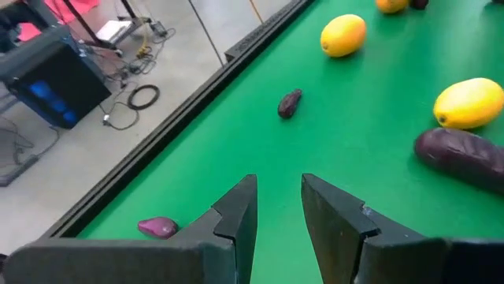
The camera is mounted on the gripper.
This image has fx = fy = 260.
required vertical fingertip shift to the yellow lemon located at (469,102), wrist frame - up: 0.7 cm
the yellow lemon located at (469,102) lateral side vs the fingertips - right
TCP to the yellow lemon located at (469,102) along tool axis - 16.3 cm
